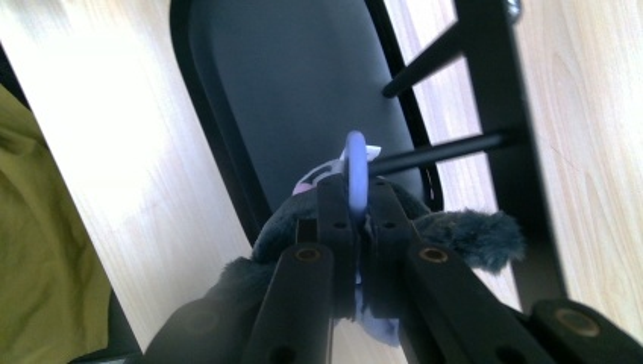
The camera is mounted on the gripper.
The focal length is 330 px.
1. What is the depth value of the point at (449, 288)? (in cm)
6.1 cm
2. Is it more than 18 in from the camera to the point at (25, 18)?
nope
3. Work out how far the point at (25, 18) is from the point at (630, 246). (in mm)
533 mm
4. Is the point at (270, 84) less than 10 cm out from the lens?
nope
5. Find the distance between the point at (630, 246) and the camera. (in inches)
10.7 in
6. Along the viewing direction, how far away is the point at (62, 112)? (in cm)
27.9 cm
